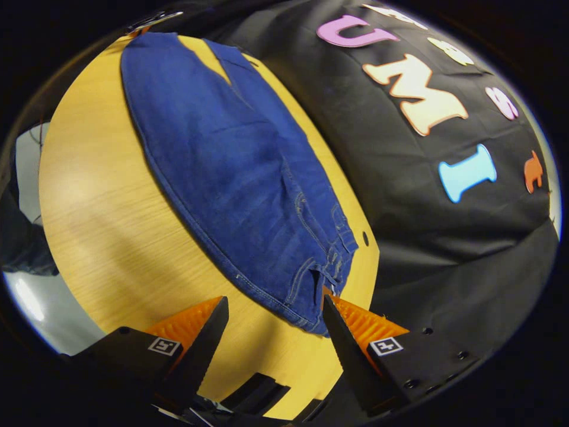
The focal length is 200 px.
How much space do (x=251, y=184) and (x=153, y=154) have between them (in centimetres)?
12.8

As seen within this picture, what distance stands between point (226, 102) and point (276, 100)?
0.28 metres

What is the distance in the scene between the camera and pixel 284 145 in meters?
0.35

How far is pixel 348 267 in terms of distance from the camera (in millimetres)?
368

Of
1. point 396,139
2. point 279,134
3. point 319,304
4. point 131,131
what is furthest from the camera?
point 396,139

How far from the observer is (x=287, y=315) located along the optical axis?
18.9cm

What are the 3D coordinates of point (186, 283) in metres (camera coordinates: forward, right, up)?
(0.133, -0.081, -0.066)

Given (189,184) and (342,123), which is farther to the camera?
(342,123)

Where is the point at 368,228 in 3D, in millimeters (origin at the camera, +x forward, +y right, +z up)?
(706, 340, -64)

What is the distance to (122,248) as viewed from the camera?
0.331 feet

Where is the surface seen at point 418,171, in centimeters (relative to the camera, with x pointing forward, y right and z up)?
(51.8, 46.0, 16.8)

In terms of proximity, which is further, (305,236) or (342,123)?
(342,123)

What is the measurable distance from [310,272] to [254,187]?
5.96 inches

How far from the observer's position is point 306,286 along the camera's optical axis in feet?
0.75

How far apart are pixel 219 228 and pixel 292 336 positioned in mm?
176

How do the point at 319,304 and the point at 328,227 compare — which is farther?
the point at 328,227

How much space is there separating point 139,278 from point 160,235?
0.150 feet

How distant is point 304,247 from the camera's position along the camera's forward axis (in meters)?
0.27

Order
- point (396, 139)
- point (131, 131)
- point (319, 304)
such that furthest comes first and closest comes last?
point (396, 139) → point (319, 304) → point (131, 131)

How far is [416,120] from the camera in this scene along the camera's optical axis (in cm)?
44.1

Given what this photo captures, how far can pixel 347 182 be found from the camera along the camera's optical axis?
0.66m

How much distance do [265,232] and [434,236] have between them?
76.7cm

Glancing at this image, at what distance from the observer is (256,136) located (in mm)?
259
